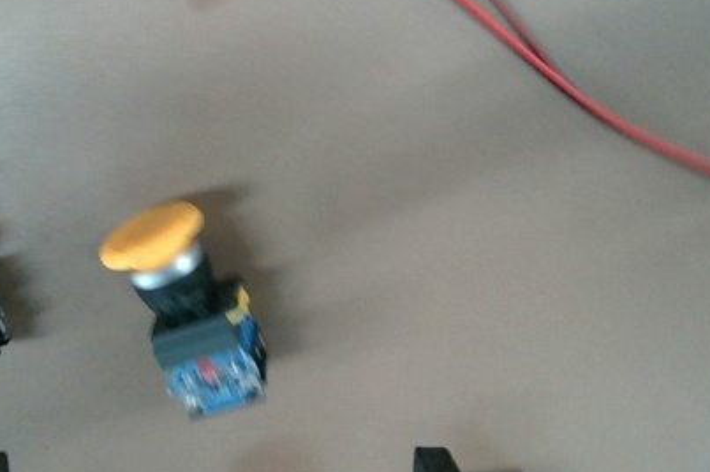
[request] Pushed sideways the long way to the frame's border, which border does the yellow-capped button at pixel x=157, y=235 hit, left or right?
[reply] right
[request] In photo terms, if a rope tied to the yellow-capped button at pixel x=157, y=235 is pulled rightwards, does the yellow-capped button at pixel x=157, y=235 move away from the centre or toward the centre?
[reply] toward the centre
